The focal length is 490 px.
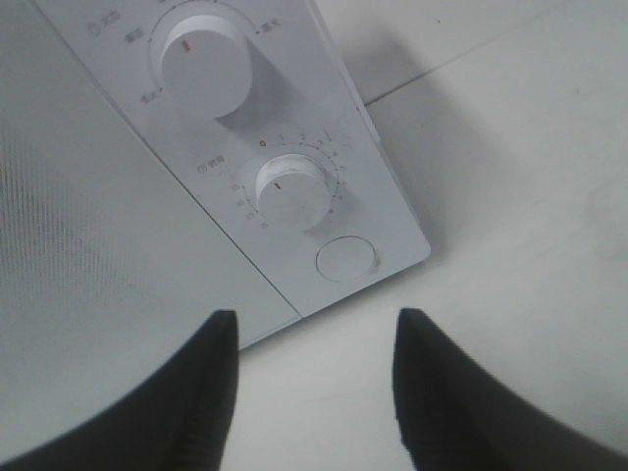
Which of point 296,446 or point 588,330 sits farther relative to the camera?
point 296,446

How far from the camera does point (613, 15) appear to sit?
16.75 inches

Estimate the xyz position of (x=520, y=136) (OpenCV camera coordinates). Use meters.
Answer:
(0.153, -0.059, 0.364)

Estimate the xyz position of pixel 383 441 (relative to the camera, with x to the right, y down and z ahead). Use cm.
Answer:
(3.5, 11.3, 24.9)

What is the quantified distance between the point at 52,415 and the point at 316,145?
0.256 m

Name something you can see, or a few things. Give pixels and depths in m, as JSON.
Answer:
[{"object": "round button", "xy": [345, 259], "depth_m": 0.289}]

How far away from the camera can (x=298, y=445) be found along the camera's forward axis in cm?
27.2

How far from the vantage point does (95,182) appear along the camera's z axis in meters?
0.241

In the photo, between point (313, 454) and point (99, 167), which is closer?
point (99, 167)

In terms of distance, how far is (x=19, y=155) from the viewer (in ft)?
0.752

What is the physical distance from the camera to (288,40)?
0.690 feet

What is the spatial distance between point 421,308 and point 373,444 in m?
0.082

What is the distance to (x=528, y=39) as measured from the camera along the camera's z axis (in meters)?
0.458

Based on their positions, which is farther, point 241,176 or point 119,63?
point 241,176

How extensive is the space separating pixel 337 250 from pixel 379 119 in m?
0.234

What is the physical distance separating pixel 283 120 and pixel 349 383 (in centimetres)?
15.5

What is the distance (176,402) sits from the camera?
84mm

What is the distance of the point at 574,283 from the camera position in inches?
10.15
